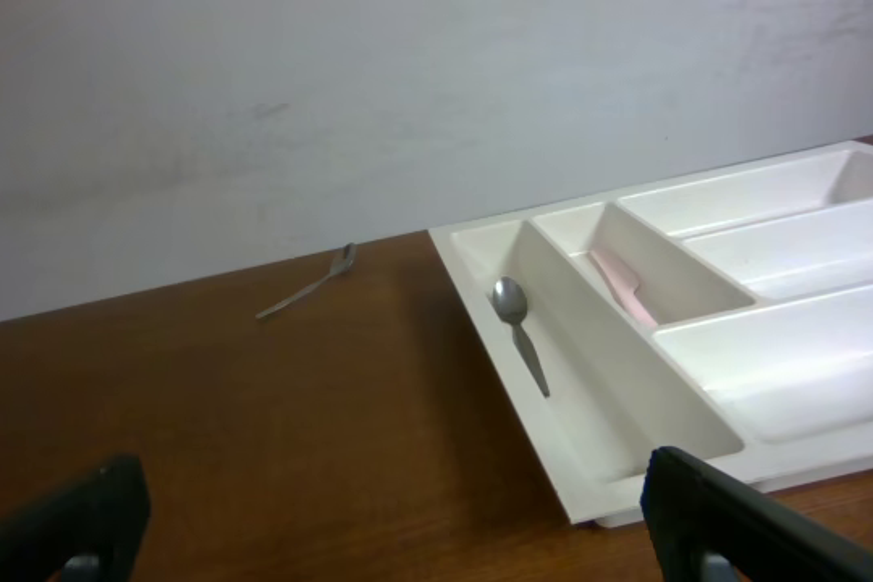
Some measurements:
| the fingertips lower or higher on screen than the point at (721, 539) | higher |
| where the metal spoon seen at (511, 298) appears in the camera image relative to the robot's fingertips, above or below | above |
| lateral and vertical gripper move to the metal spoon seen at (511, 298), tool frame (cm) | right 10.1 / down 14.1 |
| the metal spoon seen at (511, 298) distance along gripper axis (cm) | 35.2 |
